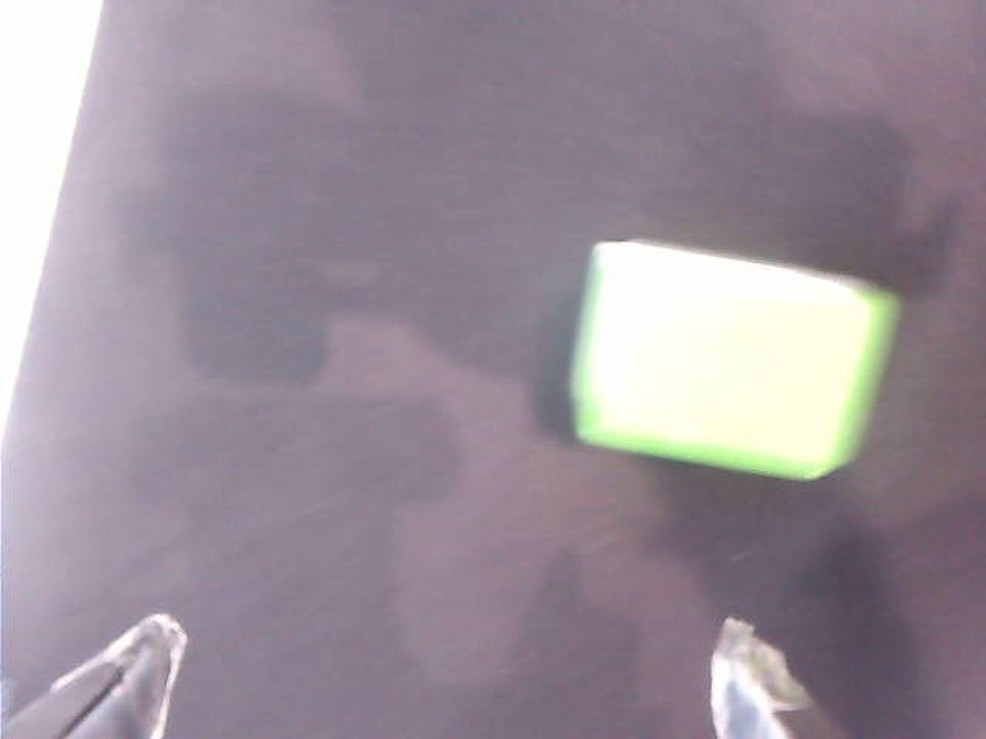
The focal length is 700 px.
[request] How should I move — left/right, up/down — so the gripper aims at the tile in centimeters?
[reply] 5 centimeters right / 2 centimeters up
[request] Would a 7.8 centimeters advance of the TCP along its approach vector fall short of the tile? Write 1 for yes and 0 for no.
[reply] 0
